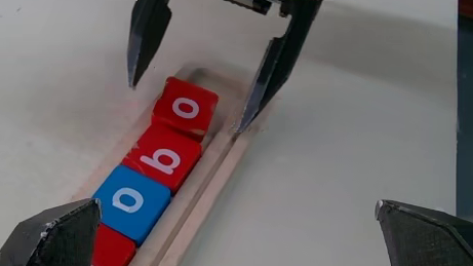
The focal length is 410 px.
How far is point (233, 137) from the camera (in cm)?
22.6
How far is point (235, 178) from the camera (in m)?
0.215
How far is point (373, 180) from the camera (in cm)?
22.1
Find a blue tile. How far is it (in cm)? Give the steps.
Location: (133, 201)
Edges: (102, 184), (157, 219)
Span in pixels = √((157 - 102)² + (219 - 184)²) = 65 px
Real span ≈ 3.2 cm
Distance from the camera = focal length · real span / span in pixels = 410 · 3.2 / 65 = 20.2 cm
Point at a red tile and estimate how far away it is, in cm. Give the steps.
Location: (186, 105)
Edges: (160, 98), (210, 118)
Span in pixels = √((210 - 160)² + (118 - 98)²) = 54 px
Real span ≈ 2.9 cm
Distance from the camera = focal length · real span / span in pixels = 410 · 2.9 / 54 = 22.0 cm
